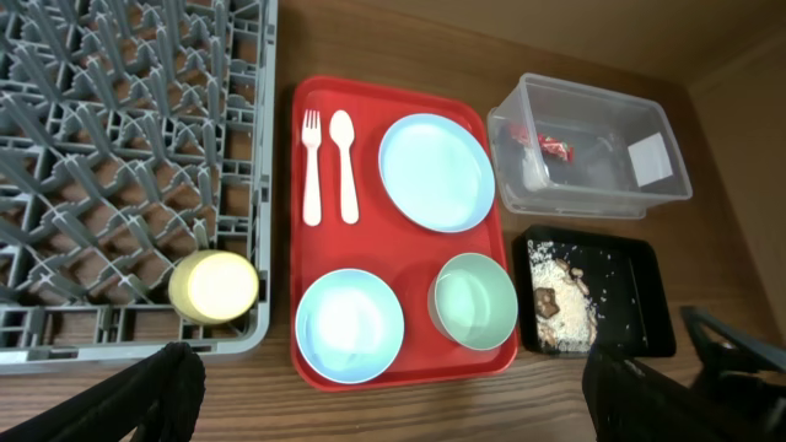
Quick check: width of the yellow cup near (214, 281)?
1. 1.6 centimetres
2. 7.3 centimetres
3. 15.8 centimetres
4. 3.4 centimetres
2
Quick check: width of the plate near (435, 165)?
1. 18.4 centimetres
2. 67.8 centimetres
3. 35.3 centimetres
1
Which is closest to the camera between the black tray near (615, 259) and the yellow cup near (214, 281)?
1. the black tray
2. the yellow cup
2
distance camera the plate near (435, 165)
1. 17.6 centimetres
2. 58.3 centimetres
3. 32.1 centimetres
2
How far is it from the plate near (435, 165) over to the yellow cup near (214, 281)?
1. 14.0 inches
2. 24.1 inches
1
